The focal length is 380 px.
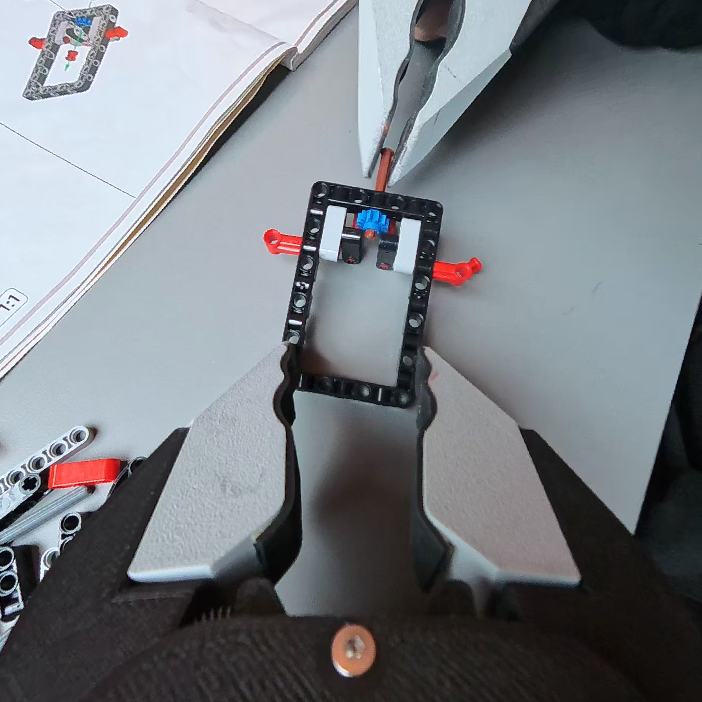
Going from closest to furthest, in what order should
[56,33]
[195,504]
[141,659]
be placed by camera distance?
[141,659], [195,504], [56,33]

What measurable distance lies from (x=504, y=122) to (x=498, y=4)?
8.0 cm

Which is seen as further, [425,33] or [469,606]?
[425,33]

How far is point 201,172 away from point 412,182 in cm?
10.8

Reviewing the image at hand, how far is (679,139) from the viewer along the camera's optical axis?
0.228 m

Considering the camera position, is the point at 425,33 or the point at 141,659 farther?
the point at 425,33

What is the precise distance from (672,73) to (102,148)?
0.336 metres

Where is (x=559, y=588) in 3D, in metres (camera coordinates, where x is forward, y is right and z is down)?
(0.057, 0.034, 0.038)

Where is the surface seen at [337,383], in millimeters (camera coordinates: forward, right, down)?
(154, -5, 14)

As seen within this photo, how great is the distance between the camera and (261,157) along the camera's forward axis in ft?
0.685

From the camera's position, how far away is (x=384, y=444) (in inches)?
6.01

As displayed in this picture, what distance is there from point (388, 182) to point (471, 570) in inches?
6.38

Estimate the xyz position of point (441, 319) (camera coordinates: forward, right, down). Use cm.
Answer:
(17.7, 4.2, -1.4)

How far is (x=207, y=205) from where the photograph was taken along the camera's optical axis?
19.5 cm

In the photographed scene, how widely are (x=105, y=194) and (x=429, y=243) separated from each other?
15.6 centimetres

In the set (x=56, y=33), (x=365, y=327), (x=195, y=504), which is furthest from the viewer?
(x=56, y=33)

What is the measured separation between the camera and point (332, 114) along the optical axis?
22.4 centimetres

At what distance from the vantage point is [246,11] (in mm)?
246

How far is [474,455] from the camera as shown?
83mm

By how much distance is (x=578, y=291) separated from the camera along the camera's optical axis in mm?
185

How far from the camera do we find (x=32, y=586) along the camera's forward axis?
0.126 metres

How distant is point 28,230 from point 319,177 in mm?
138
